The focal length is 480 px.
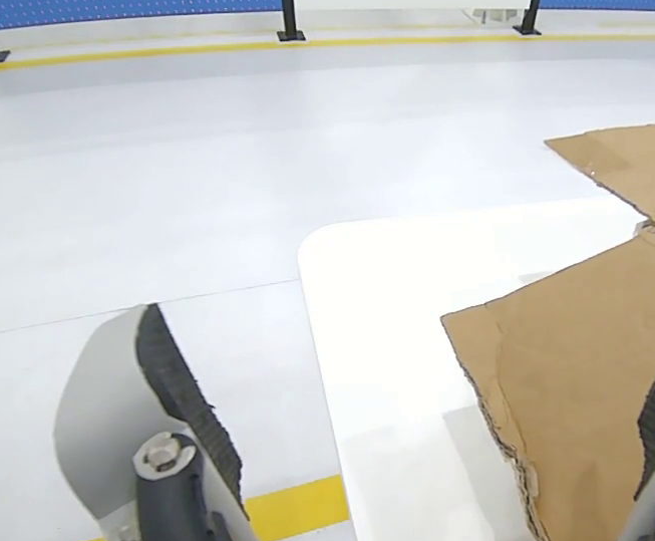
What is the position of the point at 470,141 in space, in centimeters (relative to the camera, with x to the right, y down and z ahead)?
(57.5, -52.7, 193.0)

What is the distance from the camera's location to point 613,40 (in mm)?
2888

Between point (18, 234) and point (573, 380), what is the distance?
5.667 feet

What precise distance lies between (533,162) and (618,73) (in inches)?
49.20

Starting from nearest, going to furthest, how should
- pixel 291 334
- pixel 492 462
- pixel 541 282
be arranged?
pixel 541 282 → pixel 492 462 → pixel 291 334

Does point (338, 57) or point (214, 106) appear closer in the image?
point (214, 106)

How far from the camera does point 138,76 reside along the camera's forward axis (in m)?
2.370

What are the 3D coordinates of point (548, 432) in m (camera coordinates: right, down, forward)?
(0.090, 0.066, 0.181)

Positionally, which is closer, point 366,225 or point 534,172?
point 366,225

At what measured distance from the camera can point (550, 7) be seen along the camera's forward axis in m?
2.863

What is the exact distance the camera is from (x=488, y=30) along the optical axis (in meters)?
2.906

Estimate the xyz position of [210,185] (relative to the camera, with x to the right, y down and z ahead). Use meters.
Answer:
(-0.382, -0.279, 1.732)

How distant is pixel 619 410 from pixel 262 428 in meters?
0.977

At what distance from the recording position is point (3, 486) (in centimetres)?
102.6

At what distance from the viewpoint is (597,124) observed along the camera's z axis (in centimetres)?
204.2

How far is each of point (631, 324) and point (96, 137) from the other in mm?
2094

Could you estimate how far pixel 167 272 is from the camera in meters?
1.438

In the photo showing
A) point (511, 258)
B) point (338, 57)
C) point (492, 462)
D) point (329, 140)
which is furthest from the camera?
point (338, 57)

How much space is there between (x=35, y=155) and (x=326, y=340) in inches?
74.18

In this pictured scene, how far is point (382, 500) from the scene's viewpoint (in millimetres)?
276

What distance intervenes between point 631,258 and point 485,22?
3.191 meters

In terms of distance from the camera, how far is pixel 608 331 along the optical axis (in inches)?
7.75

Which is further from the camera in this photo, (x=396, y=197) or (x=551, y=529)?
(x=396, y=197)
